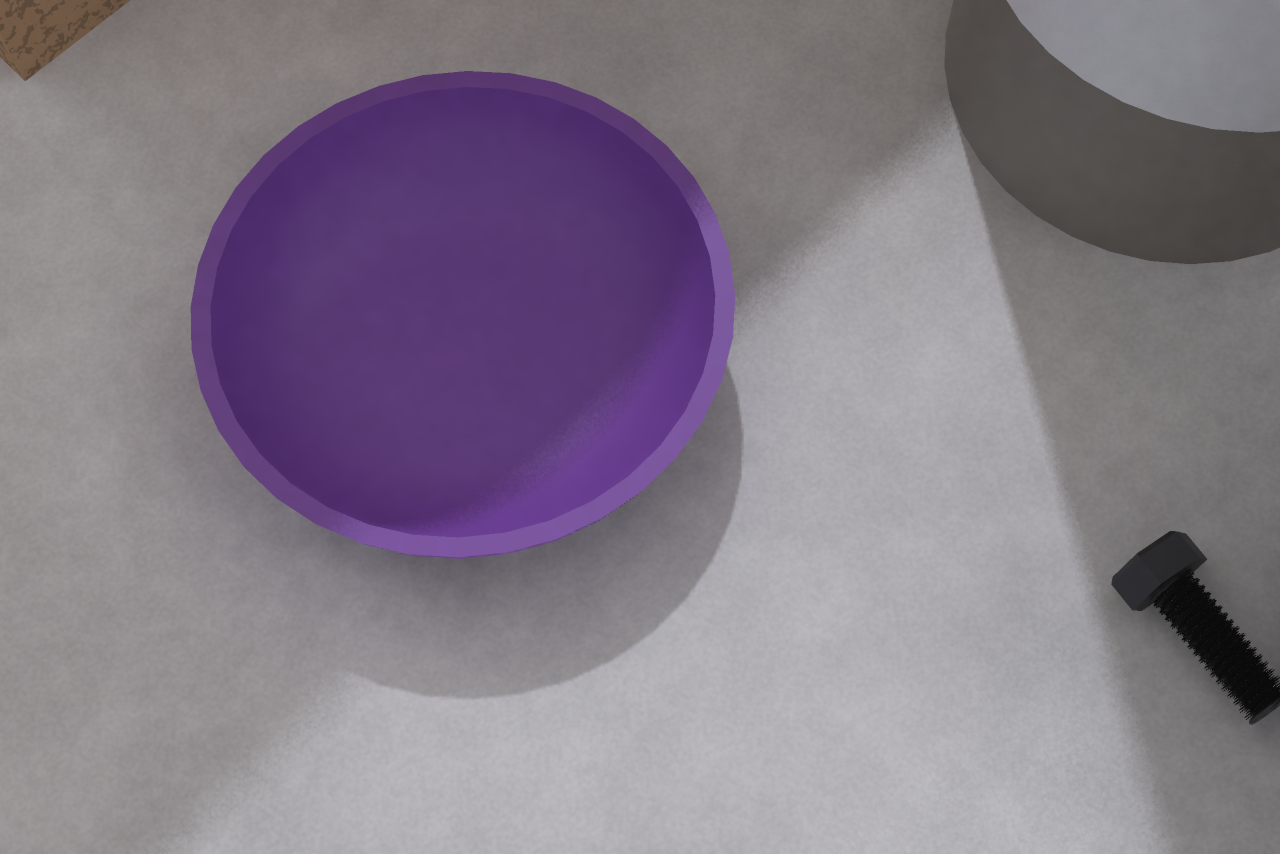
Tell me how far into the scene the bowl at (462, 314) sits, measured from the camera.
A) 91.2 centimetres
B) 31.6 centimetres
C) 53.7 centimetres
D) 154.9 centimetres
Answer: B
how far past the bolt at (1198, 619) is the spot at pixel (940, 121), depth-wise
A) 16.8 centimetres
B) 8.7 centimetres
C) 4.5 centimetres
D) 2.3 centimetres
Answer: C
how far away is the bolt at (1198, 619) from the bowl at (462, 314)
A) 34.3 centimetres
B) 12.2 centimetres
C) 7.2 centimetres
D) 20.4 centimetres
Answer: B
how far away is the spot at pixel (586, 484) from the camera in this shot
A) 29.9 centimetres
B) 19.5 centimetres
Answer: A
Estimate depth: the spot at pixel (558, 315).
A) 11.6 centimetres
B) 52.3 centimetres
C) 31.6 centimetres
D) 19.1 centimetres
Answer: C
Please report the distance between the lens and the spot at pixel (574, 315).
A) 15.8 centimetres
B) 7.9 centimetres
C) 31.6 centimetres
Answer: C
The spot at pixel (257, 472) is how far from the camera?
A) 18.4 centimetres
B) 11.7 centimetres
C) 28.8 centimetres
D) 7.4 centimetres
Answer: C
